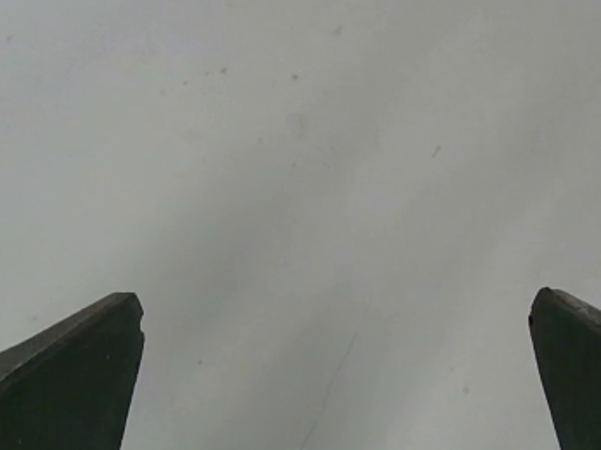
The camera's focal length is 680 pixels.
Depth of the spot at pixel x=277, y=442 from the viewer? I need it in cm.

About 34.1 cm.

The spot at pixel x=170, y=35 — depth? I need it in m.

About 0.453 m.

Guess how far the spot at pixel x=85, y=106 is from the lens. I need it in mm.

About 423 mm.

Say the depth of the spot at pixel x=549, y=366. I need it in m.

About 0.136 m.

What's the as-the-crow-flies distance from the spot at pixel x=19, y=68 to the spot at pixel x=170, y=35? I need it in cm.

About 9.6 cm.

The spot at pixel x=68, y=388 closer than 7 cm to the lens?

No.

